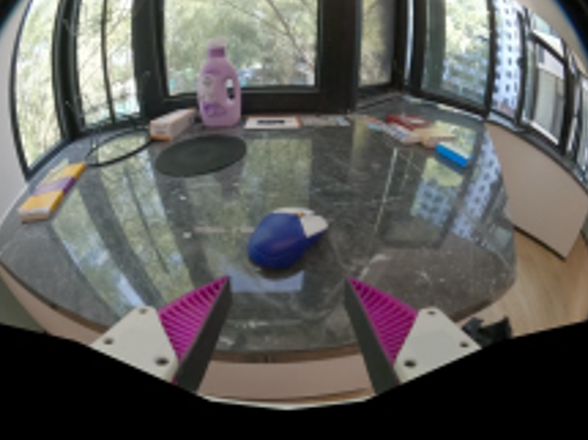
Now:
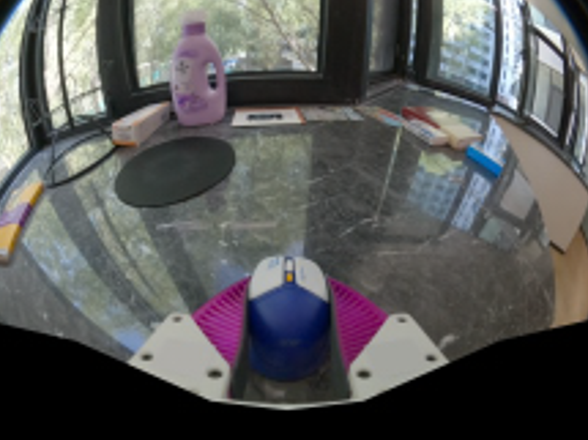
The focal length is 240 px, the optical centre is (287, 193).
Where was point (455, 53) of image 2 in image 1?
[450, 65]
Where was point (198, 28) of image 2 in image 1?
[220, 52]
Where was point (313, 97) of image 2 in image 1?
[311, 107]
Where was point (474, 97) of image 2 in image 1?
[469, 106]
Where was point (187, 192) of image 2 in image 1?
[211, 168]
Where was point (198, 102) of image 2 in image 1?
[219, 109]
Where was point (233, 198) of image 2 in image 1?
[243, 171]
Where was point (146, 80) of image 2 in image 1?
[175, 89]
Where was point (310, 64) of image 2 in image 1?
[309, 80]
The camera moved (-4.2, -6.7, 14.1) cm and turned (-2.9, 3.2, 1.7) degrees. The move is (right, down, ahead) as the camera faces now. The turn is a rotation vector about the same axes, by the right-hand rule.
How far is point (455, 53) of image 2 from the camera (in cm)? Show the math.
Same point in image 1: (450, 65)
Lens distortion: too large to triangulate
Depth ≈ 91.5 cm
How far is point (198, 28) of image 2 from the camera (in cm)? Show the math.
Same point in image 1: (220, 52)
Lens distortion: too large to triangulate
Depth ≈ 38.5 cm
